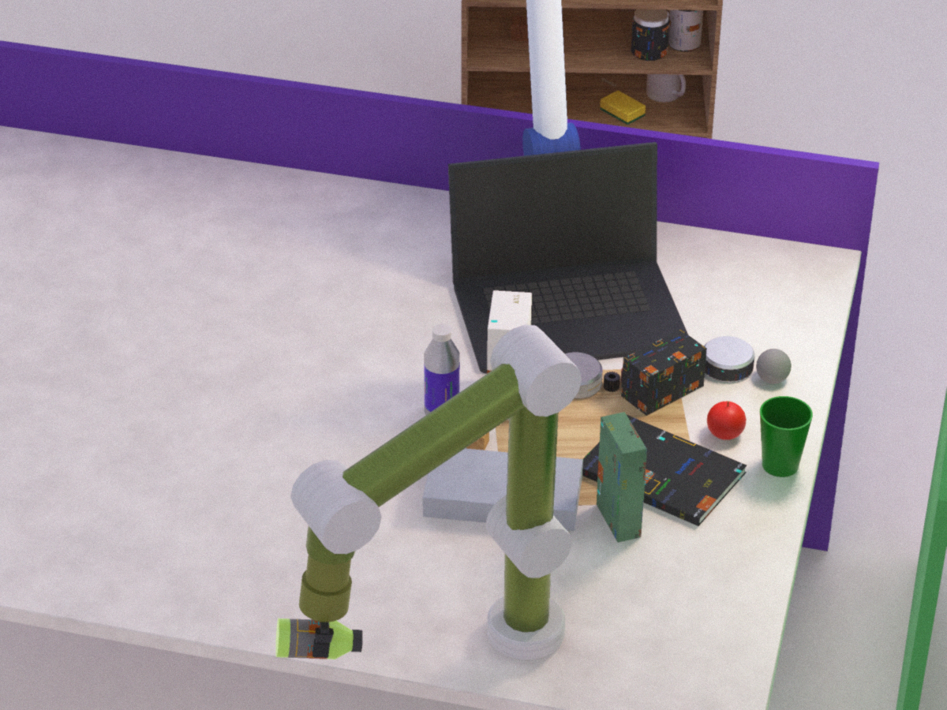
* **the gear located at (611,381) ↔ the bottle located at (440,368) distance:** 1 ft
* **the gear located at (611,381) depth (from camera):** 13 ft
* **distance between point (340,364) and the box located at (621,476):** 2 ft
* **the can located at (729,359)/point (814,531) closer to camera:** the can located at (729,359)
* **the bottle located at (440,368) depth from viewpoint:** 12 ft
